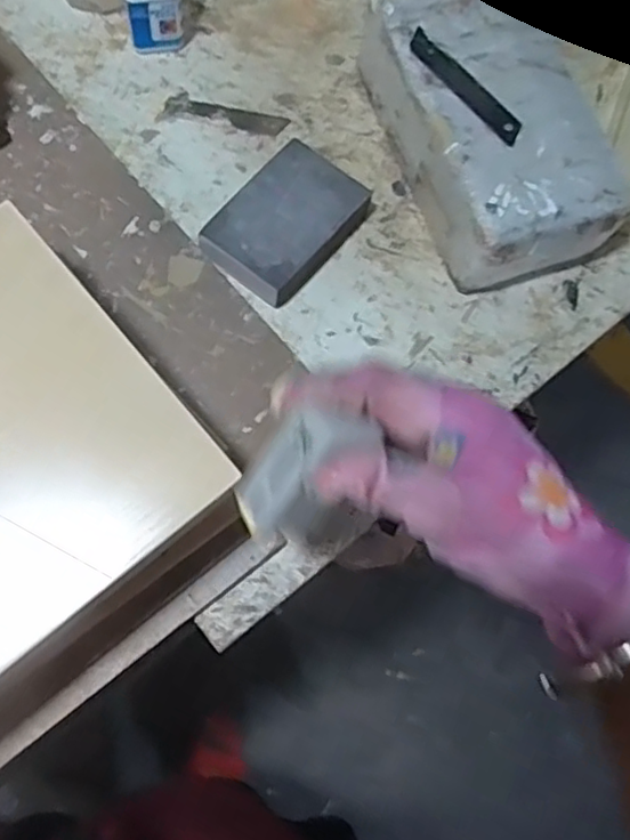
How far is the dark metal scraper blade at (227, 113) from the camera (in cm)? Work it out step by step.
Opposite edges: (164, 105), (289, 124)
Physical size ≈ 9.3 cm
Apparent size = √((289 - 164)² + (124 - 105)²) = 126 px
Focal length ≈ 700 px
Distance from the camera = focal length · physical size / apparent size = 700 · 9.3 / 126 = 51.7 cm
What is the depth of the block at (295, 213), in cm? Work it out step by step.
Opposite edges: (337, 167), (232, 278)
Physical size ≈ 10.2 cm
Apparent size = √((337 - 232)² + (278 - 167)²) = 153 px
Distance from the camera = focal length · physical size / apparent size = 700 · 10.2 / 153 = 46.7 cm
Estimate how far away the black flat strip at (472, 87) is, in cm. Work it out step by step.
Opposite edges: (412, 35), (517, 137)
Physical size ≈ 9.1 cm
Apparent size = √((517 - 412)² + (137 - 35)²) = 146 px
Distance from the camera = focal length · physical size / apparent size = 700 · 9.1 / 146 = 43.6 cm
